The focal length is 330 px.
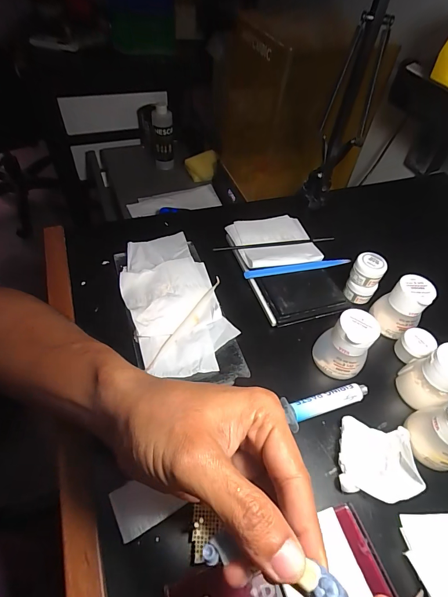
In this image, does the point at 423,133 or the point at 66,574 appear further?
the point at 423,133

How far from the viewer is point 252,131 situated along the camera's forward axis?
43.18 inches

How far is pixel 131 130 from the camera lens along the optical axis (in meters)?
0.990

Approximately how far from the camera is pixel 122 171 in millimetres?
1004

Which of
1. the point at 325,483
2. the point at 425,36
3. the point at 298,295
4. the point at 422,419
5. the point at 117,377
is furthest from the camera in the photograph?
the point at 425,36

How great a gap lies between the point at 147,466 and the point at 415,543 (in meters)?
0.226

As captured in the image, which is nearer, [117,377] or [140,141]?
[117,377]

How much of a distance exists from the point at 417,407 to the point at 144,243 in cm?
34.6

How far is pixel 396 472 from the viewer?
27.3 cm

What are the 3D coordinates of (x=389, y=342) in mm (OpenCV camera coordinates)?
(187, 50, 376)

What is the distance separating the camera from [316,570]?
5.44 inches

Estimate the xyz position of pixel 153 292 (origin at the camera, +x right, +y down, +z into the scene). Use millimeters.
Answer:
(-76, -6, 357)

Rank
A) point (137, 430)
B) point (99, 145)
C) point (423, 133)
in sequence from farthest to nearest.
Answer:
point (99, 145) > point (423, 133) > point (137, 430)

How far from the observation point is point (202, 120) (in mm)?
1119

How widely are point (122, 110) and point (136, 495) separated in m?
1.031

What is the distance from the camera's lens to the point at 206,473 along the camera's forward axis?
0.485 ft

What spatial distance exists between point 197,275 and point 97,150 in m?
0.834

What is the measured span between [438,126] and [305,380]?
0.557 m

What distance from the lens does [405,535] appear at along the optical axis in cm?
25.2

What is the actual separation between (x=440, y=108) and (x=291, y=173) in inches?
10.97

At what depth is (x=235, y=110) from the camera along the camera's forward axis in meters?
1.050

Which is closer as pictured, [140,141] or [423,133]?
[423,133]

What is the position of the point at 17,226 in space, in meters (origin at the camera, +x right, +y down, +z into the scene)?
(-0.992, -0.344, 1.590)
